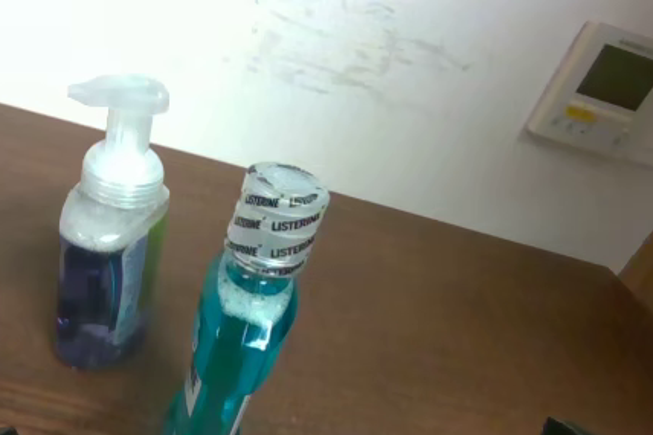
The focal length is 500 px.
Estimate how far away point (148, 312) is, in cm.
32.3
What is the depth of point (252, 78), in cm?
55.6
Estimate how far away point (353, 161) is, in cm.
61.2
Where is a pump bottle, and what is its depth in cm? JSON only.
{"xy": [110, 229], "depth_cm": 25.2}
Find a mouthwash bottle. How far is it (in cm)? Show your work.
Position in the image: (243, 351)
Edges: (194, 328), (278, 352)
Span in pixels = √((278 - 194)² + (352 - 328)²) = 87 px
True span ≈ 3.3 cm
Depth = focal length × true span / span in pixels = 500 × 3.3 / 87 = 19.0 cm
